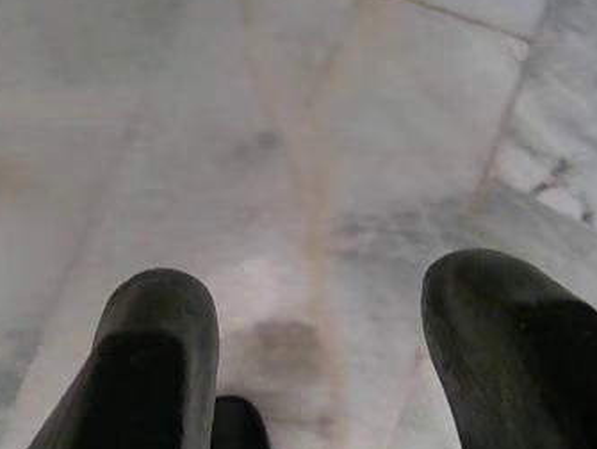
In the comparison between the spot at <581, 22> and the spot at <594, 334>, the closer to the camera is the spot at <594, 334>.
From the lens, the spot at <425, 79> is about 27in away.
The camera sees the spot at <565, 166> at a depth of 27in.
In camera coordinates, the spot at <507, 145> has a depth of 27in.
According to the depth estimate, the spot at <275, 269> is 26in from the camera.
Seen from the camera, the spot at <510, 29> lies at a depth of 28in.
